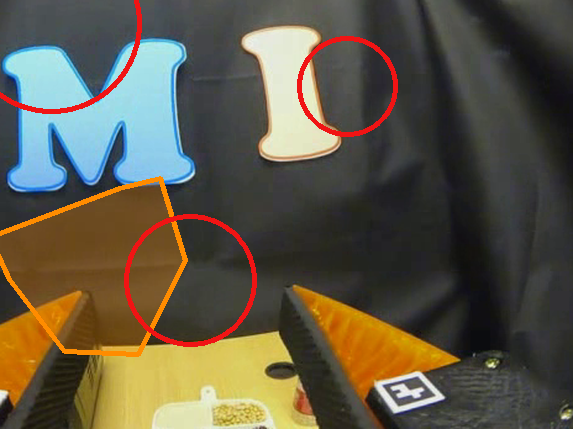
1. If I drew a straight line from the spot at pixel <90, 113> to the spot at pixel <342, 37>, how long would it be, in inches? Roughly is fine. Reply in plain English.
The estimated distance from the spot at pixel <342, 37> to the spot at pixel <90, 113> is 21 in.
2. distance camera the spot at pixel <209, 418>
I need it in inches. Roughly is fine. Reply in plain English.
From the lens, the spot at pixel <209, 418> is about 18 in away.
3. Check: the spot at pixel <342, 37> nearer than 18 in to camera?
no
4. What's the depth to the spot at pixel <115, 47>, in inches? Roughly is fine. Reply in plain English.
The spot at pixel <115, 47> sits 23 in from the camera.
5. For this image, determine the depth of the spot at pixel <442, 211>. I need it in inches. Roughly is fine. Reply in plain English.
The distance from the camera to the spot at pixel <442, 211> comes out to 33 in.
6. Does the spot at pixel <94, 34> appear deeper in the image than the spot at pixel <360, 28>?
no
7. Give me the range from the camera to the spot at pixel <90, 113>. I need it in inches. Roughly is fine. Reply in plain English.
The spot at pixel <90, 113> has a depth from the camera of 23 in.
